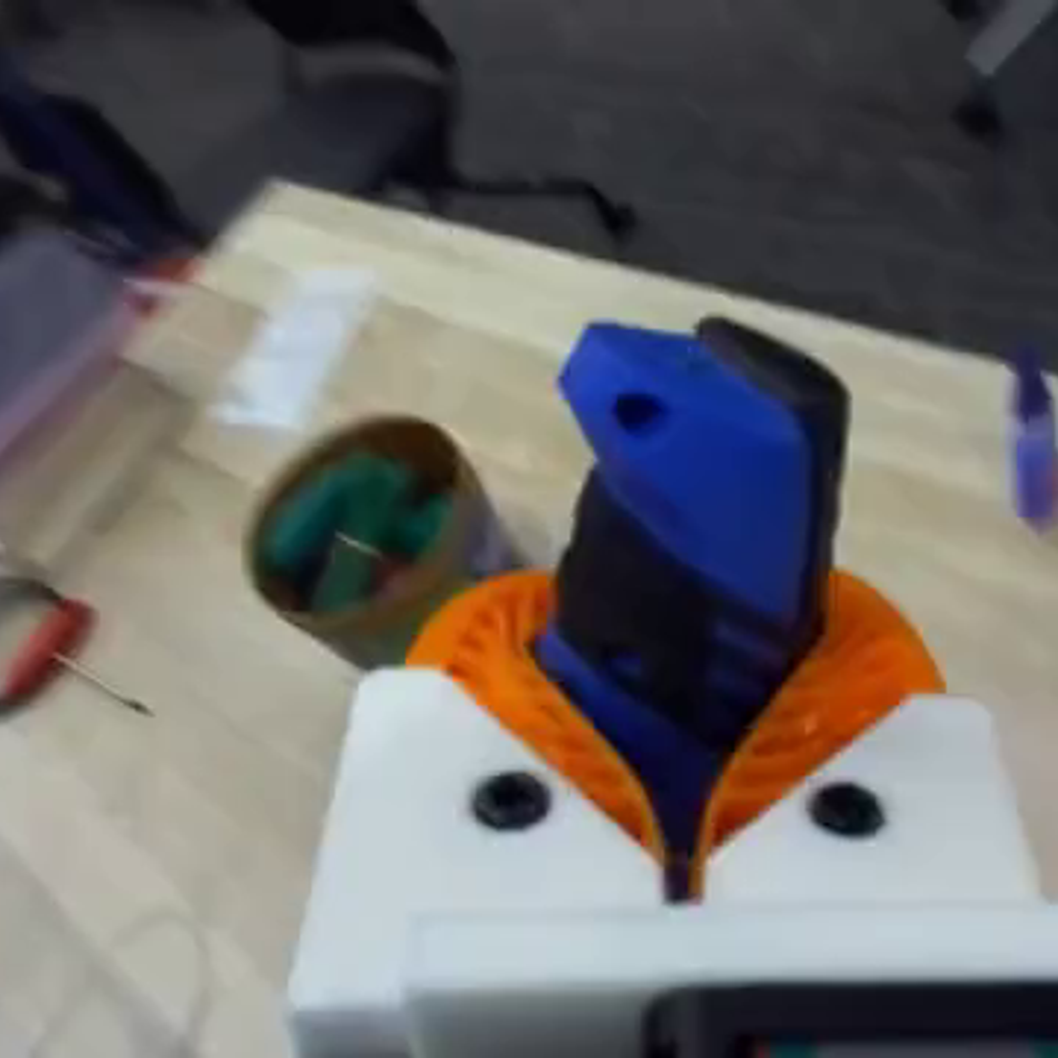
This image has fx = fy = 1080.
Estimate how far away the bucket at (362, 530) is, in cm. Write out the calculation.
Real size ~ 13.4 cm
Edge pixels: (280, 615), (465, 461)
Size in pixels = sqrt((465 - 280)**2 + (615 - 461)**2) = 241 px
Depth = focal length * real size / size in pixels = 1080 * 13.4 / 241 = 60.0 cm
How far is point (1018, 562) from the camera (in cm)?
56.2
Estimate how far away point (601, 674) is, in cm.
16.7
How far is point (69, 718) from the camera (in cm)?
71.6
